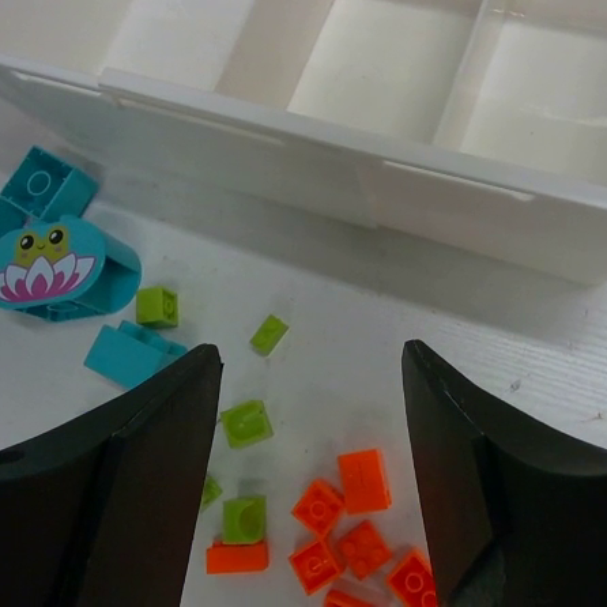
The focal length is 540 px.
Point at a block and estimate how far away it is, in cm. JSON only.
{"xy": [361, 470], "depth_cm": 20.3}
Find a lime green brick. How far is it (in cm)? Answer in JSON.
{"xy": [155, 301], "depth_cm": 23.8}
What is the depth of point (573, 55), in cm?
24.1
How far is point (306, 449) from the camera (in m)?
0.224
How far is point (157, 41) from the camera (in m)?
0.294
